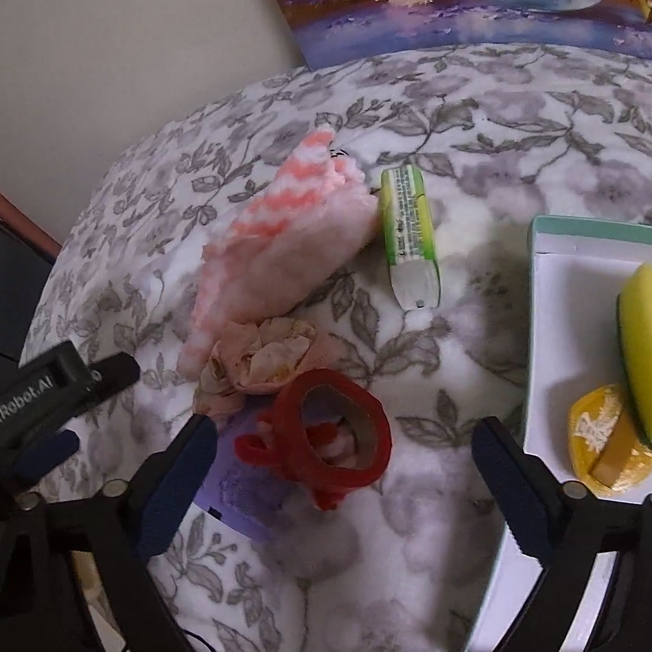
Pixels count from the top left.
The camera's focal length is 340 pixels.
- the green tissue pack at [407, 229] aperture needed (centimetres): 2
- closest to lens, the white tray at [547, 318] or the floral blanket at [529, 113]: white tray
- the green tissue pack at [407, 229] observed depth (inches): 6
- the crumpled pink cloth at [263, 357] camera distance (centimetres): 17
